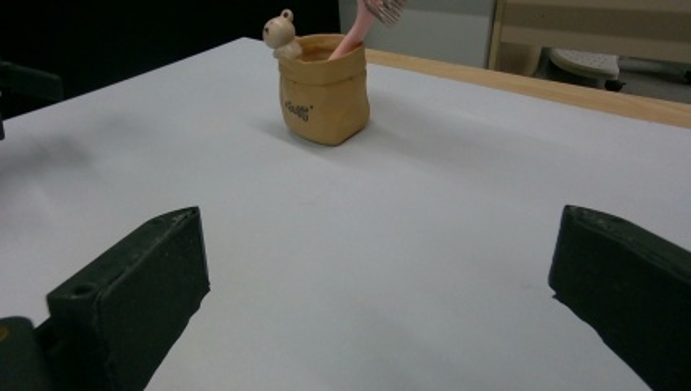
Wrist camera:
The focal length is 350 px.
Prompt: depth check: pixel (282,214) vs pixel (545,38), which is farther
[1] pixel (545,38)
[2] pixel (282,214)
Response: [1]

Prompt: For this image, determine the depth of pixel (228,175).
[1] 69 millimeters
[2] 144 millimeters
[3] 302 millimeters
[4] 635 millimeters
Response: [3]

Prompt: Tell me how far into the scene pixel (268,126) sits, measured from the camera.
[1] 364 millimeters
[2] 142 millimeters
[3] 581 millimeters
[4] 228 millimeters
Response: [1]

Prompt: Which is at a greater distance from the camera, pixel (242,184) or pixel (359,224)?
[1] pixel (242,184)
[2] pixel (359,224)
Response: [1]

Prompt: From the camera's point of view, is pixel (473,240) more than 400 millimeters away?
[1] No
[2] Yes
Response: [1]

